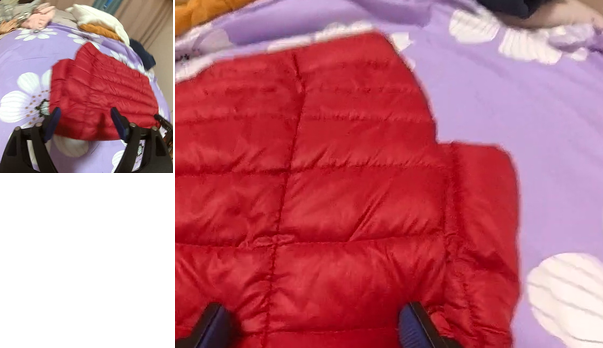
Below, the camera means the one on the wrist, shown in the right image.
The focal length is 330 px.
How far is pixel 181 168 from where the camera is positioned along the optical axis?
0.140 m

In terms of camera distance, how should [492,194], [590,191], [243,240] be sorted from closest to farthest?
1. [243,240]
2. [492,194]
3. [590,191]

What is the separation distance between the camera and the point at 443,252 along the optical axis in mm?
129

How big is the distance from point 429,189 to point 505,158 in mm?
55

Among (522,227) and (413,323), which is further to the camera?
(522,227)

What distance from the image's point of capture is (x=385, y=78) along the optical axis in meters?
0.201

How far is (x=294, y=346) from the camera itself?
0.337 feet

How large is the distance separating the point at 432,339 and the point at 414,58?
0.302 m

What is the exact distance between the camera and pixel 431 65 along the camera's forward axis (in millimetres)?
326

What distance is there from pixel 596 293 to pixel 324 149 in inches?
6.29

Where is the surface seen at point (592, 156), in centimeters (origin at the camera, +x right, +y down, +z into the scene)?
(15.7, -1.9, 21.9)

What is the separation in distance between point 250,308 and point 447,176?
10.4 centimetres

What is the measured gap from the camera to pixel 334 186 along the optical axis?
0.142m

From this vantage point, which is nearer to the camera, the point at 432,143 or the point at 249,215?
the point at 249,215

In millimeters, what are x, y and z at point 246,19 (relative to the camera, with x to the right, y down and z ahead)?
(-200, -242, 437)

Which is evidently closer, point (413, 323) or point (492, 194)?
point (413, 323)

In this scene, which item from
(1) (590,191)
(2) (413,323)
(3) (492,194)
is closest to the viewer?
(2) (413,323)

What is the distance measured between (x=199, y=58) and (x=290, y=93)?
0.404 m

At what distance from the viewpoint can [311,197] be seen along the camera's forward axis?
13.7 cm

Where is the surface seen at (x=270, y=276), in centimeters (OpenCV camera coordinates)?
(-4.4, 3.8, 11.5)

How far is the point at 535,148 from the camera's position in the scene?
0.224 metres

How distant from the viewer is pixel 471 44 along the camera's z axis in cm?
37.1

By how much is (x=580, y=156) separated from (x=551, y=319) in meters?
0.131
